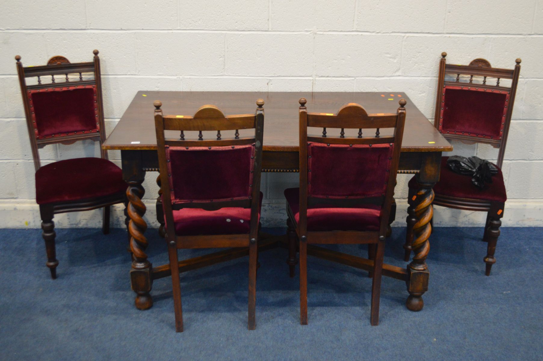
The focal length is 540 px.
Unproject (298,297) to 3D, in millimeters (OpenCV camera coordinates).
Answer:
(130, 557, 2551)

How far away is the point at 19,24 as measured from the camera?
2836 mm

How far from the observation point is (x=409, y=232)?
9.47 ft

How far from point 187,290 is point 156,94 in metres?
1.06

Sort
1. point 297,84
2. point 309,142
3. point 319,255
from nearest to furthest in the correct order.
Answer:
point 309,142 → point 319,255 → point 297,84

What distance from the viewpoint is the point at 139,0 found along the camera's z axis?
2.82 meters

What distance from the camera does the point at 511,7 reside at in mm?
2891

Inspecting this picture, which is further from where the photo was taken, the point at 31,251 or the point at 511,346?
the point at 31,251

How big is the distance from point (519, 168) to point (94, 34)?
257 cm

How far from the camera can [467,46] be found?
9.68ft

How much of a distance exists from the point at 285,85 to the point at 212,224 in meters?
1.10

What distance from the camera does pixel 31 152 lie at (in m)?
3.05

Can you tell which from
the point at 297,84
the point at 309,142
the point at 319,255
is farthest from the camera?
the point at 297,84

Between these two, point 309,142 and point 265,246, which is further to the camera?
point 265,246

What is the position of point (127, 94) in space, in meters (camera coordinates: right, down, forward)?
(-0.80, -0.48, 3.00)

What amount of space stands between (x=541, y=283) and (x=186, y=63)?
2.18 metres

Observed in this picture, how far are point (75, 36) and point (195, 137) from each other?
1.13 meters

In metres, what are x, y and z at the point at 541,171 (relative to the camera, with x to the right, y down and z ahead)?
(1.62, -0.06, 3.22)

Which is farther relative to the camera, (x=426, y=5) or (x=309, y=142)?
(x=426, y=5)

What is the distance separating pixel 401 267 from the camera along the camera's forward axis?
2797mm

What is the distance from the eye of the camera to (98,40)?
9.46 ft

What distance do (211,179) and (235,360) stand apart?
2.38 feet

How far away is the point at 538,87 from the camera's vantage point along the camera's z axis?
119 inches
